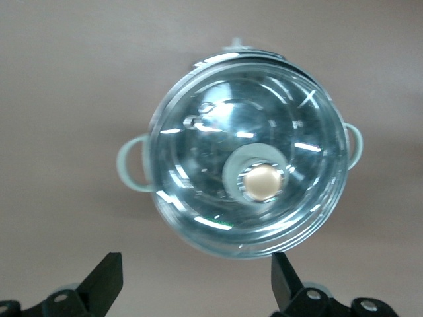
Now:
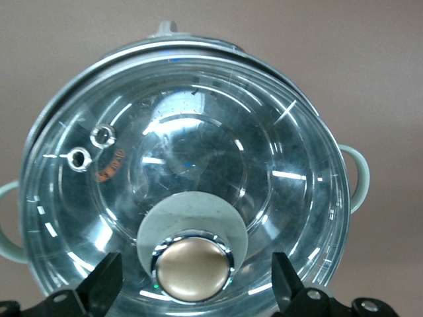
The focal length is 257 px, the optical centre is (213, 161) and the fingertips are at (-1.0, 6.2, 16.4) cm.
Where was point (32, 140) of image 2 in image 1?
[163, 107]
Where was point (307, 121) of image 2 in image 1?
[322, 104]
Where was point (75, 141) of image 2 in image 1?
[187, 109]
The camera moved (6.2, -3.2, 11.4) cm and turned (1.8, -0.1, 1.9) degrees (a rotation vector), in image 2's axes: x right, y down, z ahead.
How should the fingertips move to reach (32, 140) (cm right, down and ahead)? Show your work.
Same point in image 1: (163, 107)
Lens distortion: small
Corrected for the turn = (163, 107) rotated by (-1.8, 0.1, -1.9) degrees = (162, 117)
Disparity in x = 162 − 32 = 130 px
Pixels from centre = 162 − 213 = -51 px
Depth = (focal length × move right − pixels from centre × move ahead) ÷ disparity = (257 × 6.2 − (-51) × 11.4) ÷ 130 = (1593.4 − (-581.4)) ÷ 130 = 2174.8 ÷ 130 = 16.7 cm
Right of the camera = (x − centre x) × depth ÷ focal length = (32 − 213) × 16.7 ÷ 257 = -11.8 cm
Down from the camera = (y − centre y) × depth ÷ focal length = (140 − 161) × 16.7 ÷ 257 = -1.4 cm
Offset = (right, down, depth) − fingertips = (-11.8, -1.4, 16.7) − (-1.0, 6.2, 16.4) = (-10.8, -7.6, 0.3) cm
Between the fingers? no
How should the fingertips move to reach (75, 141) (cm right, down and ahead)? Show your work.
Same point in image 1: (187, 109)
Lens distortion: small
Corrected for the turn = (187, 109) rotated by (-1.8, 0.1, -1.9) degrees = (186, 118)
Disparity in x = 186 − 75 = 111 px
Pixels from centre = 186 − 213 = -27 px
Depth = (focal length × move right − pixels from centre × move ahead) ÷ disparity = (257 × 6.2 − (-27) × 11.4) ÷ 111 = (1593.4 − (-307.8)) ÷ 111 = 1901.2 ÷ 111 = 17.1 cm
Right of the camera = (x − centre x) × depth ÷ focal length = (75 − 213) × 17.1 ÷ 257 = -9.2 cm
Down from the camera = (y − centre y) × depth ÷ focal length = (141 − 161) × 17.1 ÷ 257 = -1.3 cm
Offset = (right, down, depth) − fingertips = (-9.2, -1.3, 17.1) − (-1.0, 6.2, 16.4) = (-8.2, -7.5, 0.7) cm
Between the fingers? no
